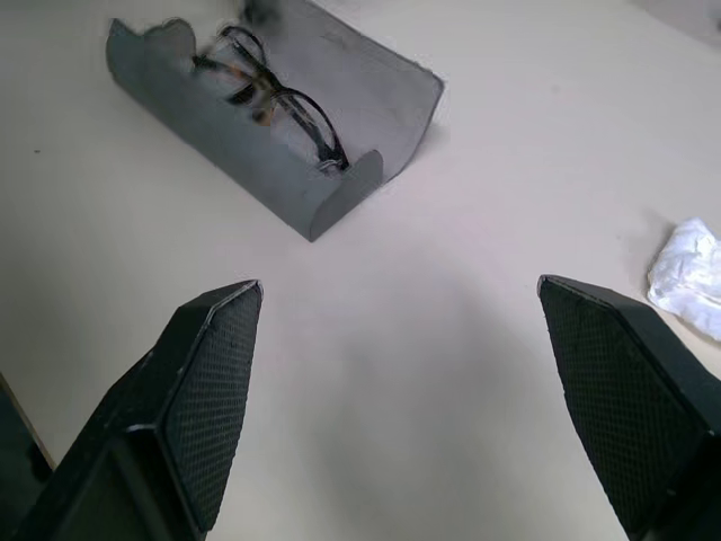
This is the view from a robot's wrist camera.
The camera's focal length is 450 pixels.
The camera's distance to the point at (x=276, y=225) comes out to 22.9 centimetres.
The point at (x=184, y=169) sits 24.3 centimetres from the camera.
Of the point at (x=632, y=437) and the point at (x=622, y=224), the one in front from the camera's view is the point at (x=632, y=437).
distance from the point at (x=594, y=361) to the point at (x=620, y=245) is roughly 21.2 centimetres
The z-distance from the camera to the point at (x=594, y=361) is 7.7 centimetres.
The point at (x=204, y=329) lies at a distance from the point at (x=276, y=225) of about 16.1 centimetres.
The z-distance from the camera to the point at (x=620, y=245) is 25.4 centimetres.
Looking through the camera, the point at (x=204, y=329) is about 7.1 centimetres away.
